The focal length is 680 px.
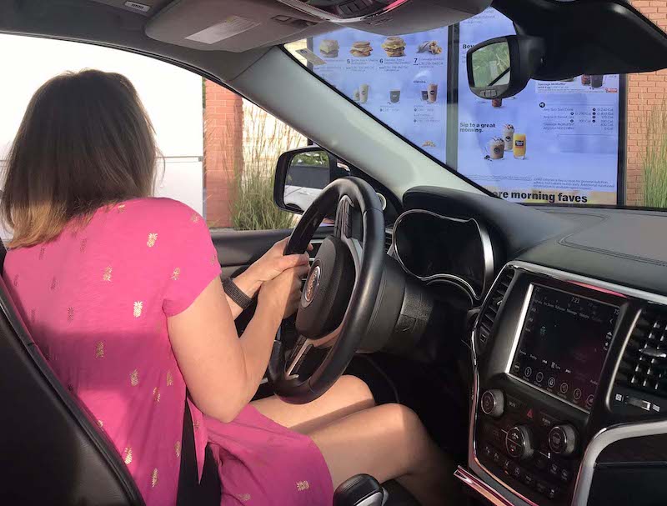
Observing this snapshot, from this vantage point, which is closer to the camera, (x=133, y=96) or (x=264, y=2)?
(x=133, y=96)

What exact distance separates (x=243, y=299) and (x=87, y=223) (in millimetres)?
622

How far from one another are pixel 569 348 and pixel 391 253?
718 mm

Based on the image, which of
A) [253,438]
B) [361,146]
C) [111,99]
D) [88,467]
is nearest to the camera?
[88,467]

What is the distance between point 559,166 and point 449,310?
6.46 m

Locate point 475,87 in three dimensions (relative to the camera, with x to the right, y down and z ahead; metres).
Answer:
(0.37, -0.43, 1.78)

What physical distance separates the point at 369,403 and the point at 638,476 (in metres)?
0.97

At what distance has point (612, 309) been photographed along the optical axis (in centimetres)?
124

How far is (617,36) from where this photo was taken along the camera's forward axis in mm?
1467

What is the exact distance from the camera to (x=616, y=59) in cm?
155

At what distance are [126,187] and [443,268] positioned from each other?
915 millimetres

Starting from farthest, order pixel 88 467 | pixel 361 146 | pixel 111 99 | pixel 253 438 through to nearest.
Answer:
pixel 361 146, pixel 253 438, pixel 111 99, pixel 88 467

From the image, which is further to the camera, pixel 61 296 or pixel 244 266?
pixel 244 266

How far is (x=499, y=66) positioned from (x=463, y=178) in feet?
2.18

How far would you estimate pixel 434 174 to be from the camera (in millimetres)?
2293

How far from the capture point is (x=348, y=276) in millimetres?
1536

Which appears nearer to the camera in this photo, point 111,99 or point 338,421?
point 111,99

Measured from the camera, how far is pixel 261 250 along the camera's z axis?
2.60 metres

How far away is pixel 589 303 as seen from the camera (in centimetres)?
130

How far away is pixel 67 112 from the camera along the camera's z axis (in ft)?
4.20

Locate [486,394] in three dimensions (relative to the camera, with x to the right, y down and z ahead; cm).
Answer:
(33, 30, 147)

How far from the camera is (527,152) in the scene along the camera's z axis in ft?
25.7

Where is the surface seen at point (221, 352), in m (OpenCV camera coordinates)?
(-0.21, 0.18, 1.27)
